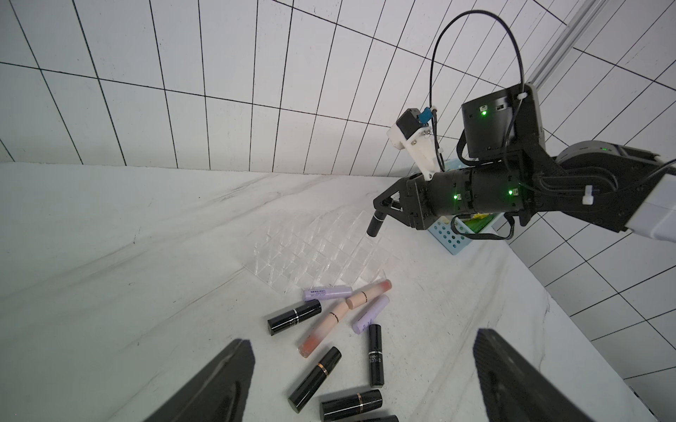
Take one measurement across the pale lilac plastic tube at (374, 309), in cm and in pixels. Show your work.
Actual size ~ 8.3 cm
Edges: (354, 332), (387, 296)
Apparent size = sqrt((387 - 354)**2 + (332 - 296)**2) = 49 px
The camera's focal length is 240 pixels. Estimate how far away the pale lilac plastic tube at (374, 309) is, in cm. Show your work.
Depth = focal length * actual size / apparent size = 240 * 8.3 / 49 = 40.7 cm
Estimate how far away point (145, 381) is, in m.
0.253
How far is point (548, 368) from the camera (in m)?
0.449
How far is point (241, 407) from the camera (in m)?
0.086
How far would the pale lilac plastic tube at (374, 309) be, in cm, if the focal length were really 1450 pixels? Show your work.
Depth = focal length * actual size / apparent size = 1450 * 8.3 / 49 = 245.6 cm
